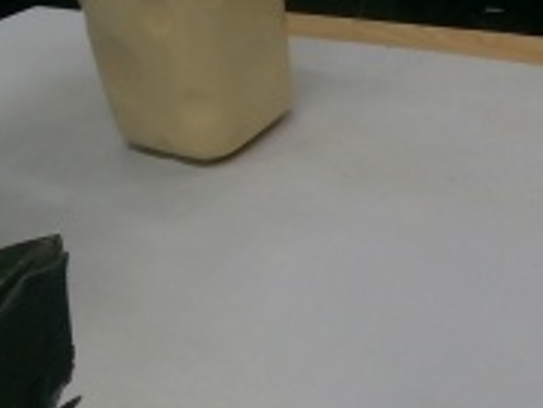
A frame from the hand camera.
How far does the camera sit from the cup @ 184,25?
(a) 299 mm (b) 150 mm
(a) 299 mm
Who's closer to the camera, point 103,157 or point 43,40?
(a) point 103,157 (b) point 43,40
(a) point 103,157
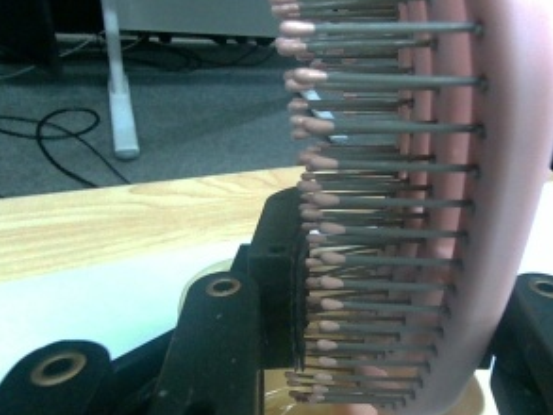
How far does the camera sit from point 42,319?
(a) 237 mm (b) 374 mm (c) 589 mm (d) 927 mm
(a) 237 mm
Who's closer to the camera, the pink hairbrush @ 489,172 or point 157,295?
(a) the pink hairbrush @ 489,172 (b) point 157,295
(a) the pink hairbrush @ 489,172
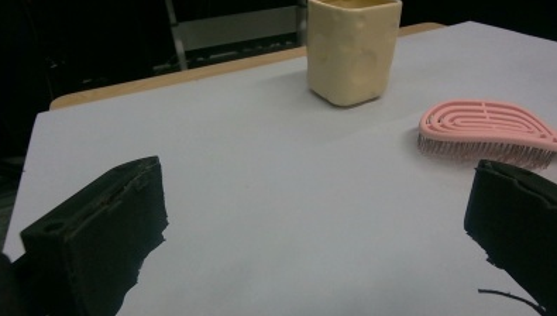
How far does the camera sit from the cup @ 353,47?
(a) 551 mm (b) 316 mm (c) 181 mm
(b) 316 mm
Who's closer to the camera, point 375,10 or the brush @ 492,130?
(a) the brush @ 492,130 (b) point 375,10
(a) the brush @ 492,130
